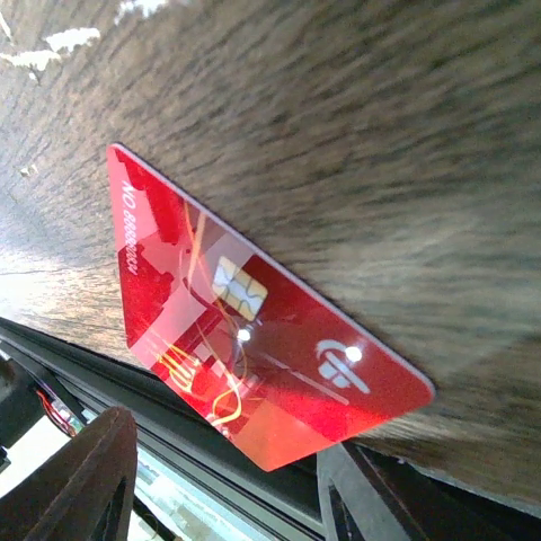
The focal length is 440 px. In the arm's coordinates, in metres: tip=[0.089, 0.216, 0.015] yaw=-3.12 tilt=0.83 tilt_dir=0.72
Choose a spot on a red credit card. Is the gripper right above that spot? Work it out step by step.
Red credit card: at (289, 378)
Going straight down, the gripper lands at: (242, 412)
Offset right in the picture ≈ 0.008 m
Offset up in the picture ≈ 0.029 m
Picture right, in the arm's axes = (cos(yaw), sin(yaw)) = (cos(-3.12), sin(-3.12)) = (-1.000, -0.022)
Picture up, in the arm's axes = (-sin(yaw), cos(yaw)) = (0.022, -1.000)
Move = offset right · picture right + offset up · picture up = 0.008 · (-1.000, -0.022) + 0.029 · (0.022, -1.000) = (-0.007, -0.029) m
New position = tip + move = (0.089, 0.216) + (-0.007, -0.029) = (0.082, 0.187) m
Length of the move = √((-0.007)² + (-0.029)²) = 0.030 m
Lined up (within 0.02 m)? 0.030 ≥ 0.02, so no
